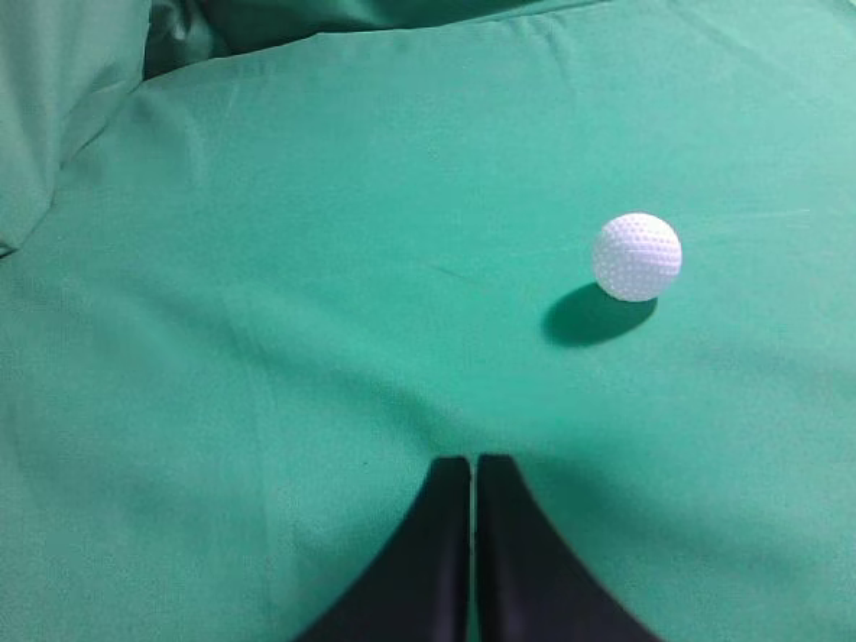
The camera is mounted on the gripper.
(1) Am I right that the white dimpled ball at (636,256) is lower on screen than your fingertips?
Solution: No.
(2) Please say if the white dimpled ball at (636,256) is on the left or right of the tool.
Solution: Confirmed: right.
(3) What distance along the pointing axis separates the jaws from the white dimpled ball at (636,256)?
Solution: About 20.2 cm.
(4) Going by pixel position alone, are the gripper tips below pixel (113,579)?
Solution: No.
